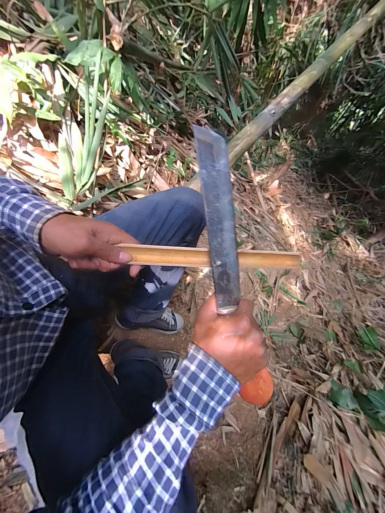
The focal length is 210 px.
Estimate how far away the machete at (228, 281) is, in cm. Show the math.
Edge pixels: (202, 127), (256, 406)
Physical size ≈ 39.7 cm
Size in the image = sqrt((256 - 202)^2 + (406 - 127)^2) = 284 px
Depth = focal length * physical size / size in the image = 210 * 39.7 / 284 = 29.4 cm
